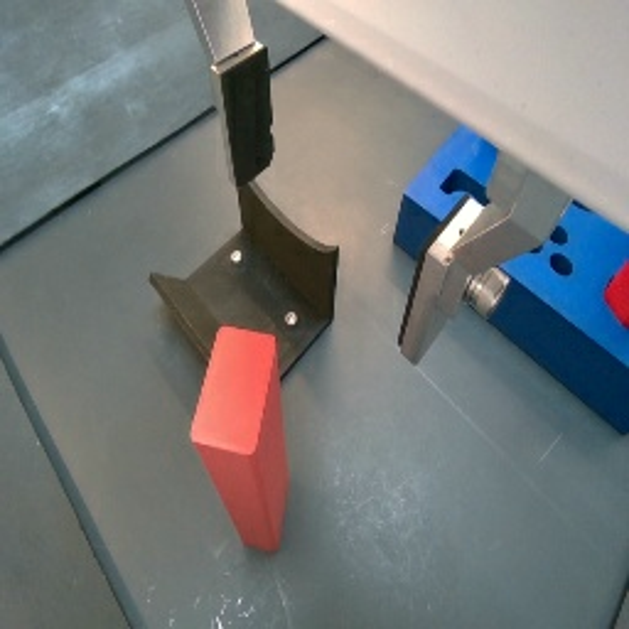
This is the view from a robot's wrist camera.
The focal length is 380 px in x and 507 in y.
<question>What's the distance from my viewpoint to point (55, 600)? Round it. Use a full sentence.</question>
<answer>Point (55, 600) is at a depth of 23 cm.</answer>
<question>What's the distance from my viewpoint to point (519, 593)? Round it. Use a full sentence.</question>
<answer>Point (519, 593) is at a depth of 26 cm.</answer>
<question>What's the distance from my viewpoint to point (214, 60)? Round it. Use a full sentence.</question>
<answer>Point (214, 60) is at a depth of 14 cm.</answer>
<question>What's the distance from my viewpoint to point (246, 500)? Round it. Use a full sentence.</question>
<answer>Point (246, 500) is at a depth of 19 cm.</answer>
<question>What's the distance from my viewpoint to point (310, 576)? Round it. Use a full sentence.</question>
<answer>Point (310, 576) is at a depth of 26 cm.</answer>
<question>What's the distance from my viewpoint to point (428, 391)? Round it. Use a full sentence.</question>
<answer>Point (428, 391) is at a depth of 32 cm.</answer>
